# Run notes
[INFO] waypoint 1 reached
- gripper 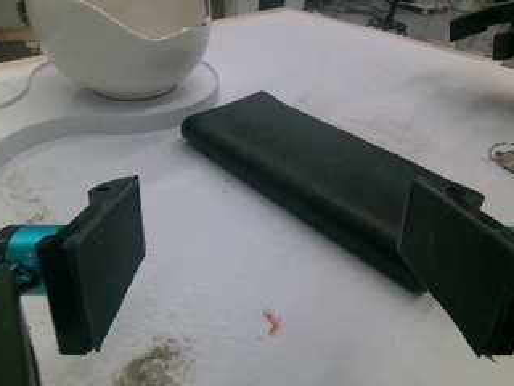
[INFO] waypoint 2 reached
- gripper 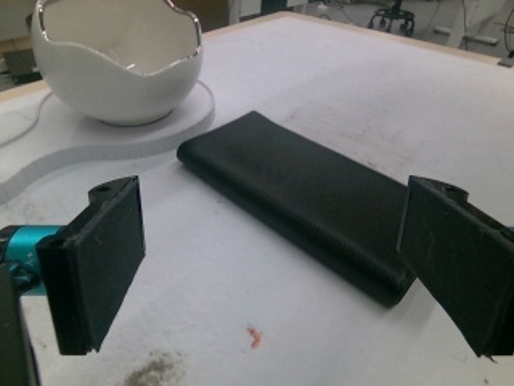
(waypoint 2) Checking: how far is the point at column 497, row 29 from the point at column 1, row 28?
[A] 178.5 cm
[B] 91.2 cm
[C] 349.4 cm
C
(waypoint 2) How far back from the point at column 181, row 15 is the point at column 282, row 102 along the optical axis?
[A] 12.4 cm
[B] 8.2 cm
B
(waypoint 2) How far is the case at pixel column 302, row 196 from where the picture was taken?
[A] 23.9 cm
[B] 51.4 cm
A
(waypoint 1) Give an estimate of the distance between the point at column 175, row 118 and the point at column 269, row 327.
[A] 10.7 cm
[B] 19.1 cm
B
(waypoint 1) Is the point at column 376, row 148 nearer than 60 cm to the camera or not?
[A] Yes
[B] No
A
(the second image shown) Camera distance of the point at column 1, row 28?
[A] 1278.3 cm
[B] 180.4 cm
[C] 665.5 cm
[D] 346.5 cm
B
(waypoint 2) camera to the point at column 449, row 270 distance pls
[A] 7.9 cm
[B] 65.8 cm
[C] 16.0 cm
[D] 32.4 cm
A
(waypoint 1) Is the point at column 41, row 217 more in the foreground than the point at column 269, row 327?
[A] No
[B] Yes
A
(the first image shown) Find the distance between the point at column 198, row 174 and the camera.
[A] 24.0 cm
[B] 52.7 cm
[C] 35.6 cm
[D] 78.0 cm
A
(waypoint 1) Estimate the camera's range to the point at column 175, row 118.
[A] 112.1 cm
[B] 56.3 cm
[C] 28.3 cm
C
